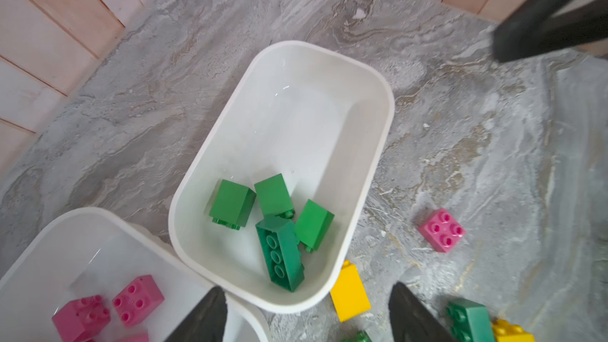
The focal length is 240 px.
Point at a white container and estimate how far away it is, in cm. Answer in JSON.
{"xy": [303, 123], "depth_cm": 31.3}
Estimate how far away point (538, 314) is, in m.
0.25
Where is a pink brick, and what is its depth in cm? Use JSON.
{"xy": [441, 229], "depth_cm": 25.4}
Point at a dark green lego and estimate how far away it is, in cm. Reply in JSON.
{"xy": [472, 328], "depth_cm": 21.7}
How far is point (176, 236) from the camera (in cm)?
21.2
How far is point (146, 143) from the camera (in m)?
0.31
